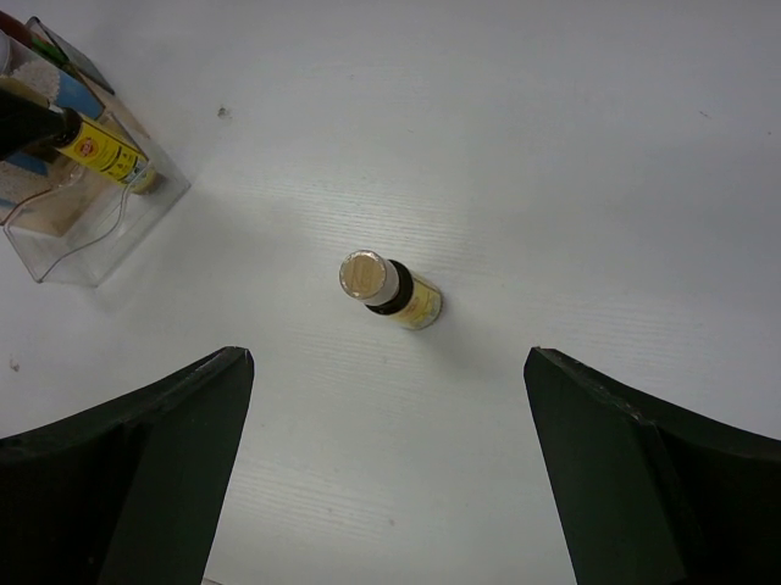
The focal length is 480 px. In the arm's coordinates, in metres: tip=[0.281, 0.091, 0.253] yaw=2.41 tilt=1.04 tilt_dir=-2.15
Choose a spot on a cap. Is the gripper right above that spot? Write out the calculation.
Cap: at (367, 274)
Going straight down, the gripper lands at: (470, 364)
Error right in the image ≈ -0.039 m
Error up in the image ≈ 0.048 m
Image right, in the arm's axes = (cos(yaw), sin(yaw)) = (cos(2.41), sin(2.41)) = (-0.744, 0.668)
Image up, in the arm's axes = (-sin(yaw), cos(yaw)) = (-0.668, -0.744)
Move = error right × image right + error up × image up = -0.039 × (-0.744, 0.668) + 0.048 × (-0.668, -0.744) = (-0.003, -0.062) m
New position = tip + move = (0.281, 0.091) + (-0.003, -0.062) = (0.278, 0.029) m
Distance to move = √((-0.003)² + (-0.062)²) = 0.062 m
Lined up (within 0.02 m)? 0.062 ≥ 0.02, so no
